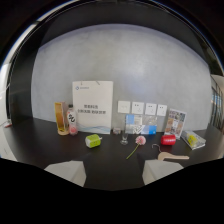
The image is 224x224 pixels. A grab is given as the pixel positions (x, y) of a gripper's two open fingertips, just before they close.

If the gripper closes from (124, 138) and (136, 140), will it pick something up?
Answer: No

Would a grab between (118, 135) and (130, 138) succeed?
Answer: Yes

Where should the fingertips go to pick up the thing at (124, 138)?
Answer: [[119, 136], [129, 138]]

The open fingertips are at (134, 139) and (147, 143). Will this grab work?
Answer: Yes

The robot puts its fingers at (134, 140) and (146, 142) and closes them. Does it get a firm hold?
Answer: Yes

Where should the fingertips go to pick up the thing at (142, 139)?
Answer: [[135, 139], [146, 142]]

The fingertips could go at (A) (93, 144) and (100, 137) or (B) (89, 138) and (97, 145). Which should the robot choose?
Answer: B

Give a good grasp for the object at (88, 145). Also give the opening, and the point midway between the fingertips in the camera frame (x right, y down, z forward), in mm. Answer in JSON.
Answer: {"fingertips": [[85, 144], [101, 142]], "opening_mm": 86, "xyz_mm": [-100, 167, 446]}

